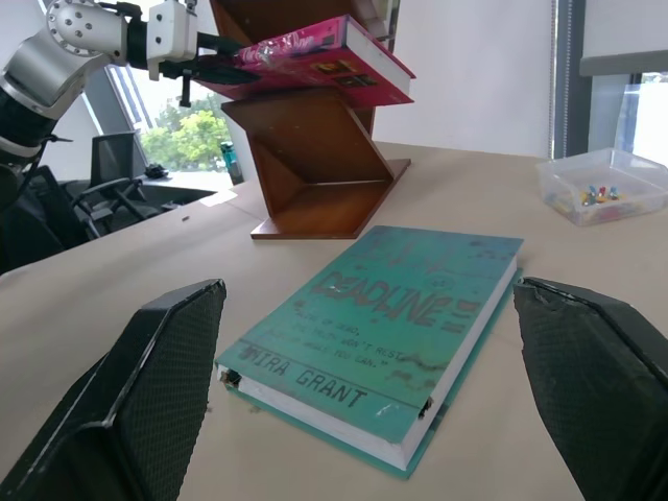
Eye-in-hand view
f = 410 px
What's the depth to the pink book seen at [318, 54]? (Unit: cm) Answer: About 39.2 cm from the camera.
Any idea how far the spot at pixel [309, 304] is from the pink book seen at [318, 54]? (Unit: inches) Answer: Approximately 9.3 in.
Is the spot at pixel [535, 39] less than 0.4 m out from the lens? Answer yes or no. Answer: no
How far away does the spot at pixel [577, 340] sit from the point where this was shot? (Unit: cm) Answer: Roughly 7.4 cm.
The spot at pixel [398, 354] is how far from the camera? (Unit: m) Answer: Around 0.278 m.
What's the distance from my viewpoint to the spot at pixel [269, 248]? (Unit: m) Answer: I'd estimate 0.553 m.
